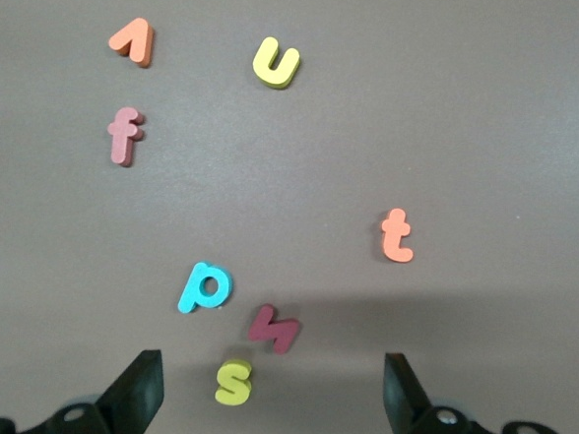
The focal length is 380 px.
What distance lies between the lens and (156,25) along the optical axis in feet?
0.773

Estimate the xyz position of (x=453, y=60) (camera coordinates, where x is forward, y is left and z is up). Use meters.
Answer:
(0.228, -0.099, 0.095)

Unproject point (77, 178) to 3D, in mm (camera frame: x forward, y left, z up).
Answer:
(235, 129, 23)

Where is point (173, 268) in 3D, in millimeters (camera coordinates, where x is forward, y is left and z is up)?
(232, 70, -31)

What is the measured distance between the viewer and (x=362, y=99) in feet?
0.753

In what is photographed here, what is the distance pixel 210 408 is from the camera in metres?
0.229

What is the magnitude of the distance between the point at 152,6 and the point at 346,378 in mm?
255

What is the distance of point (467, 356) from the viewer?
223 millimetres

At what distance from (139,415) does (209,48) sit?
200 mm

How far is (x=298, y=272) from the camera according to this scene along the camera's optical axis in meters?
0.229

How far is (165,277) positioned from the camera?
232 mm

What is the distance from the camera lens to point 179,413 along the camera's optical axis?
0.754ft

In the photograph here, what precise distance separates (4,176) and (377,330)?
24.6 centimetres

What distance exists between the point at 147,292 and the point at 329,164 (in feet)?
0.442

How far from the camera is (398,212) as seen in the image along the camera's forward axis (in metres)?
0.220

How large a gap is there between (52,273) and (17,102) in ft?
0.350

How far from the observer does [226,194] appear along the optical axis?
23.2 centimetres

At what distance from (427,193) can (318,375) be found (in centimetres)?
12.8
